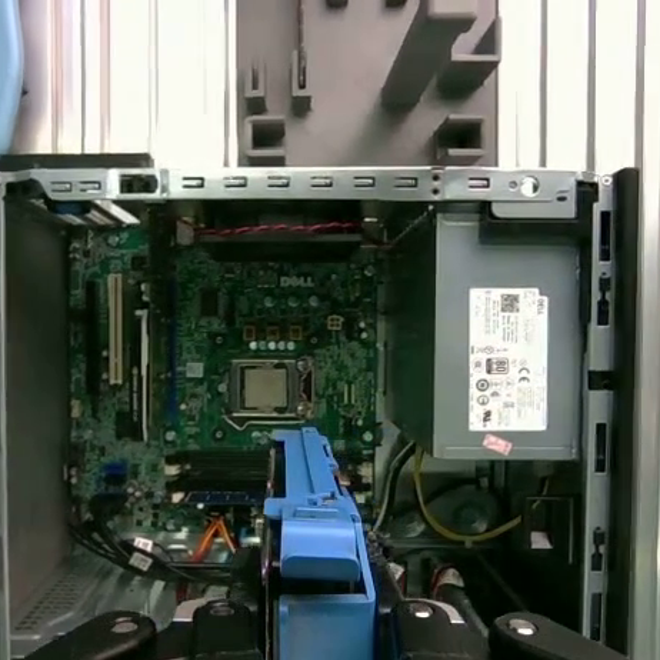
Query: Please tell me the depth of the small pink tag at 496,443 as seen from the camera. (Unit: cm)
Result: The depth is 31 centimeters.
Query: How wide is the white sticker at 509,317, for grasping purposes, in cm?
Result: Maybe 4 centimeters.
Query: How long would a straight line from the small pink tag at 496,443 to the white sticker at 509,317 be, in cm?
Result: They're about 7 centimeters apart.
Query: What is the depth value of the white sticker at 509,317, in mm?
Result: It's 305 millimeters away.
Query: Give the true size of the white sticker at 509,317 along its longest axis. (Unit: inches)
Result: It's about 3 inches long.
